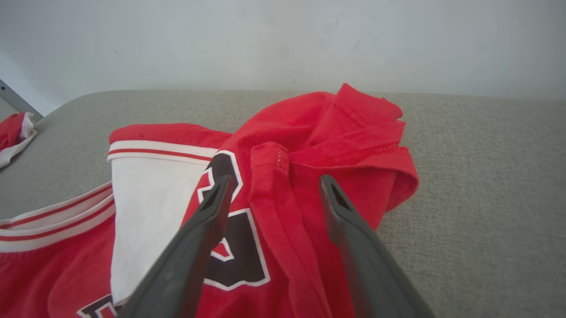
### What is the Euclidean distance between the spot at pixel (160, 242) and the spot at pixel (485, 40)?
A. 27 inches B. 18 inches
B. 18 inches

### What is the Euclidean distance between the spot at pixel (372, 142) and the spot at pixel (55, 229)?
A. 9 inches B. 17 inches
A. 9 inches

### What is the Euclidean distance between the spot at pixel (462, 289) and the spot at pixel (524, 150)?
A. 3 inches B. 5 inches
B. 5 inches

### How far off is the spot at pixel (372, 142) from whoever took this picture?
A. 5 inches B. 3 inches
A. 5 inches

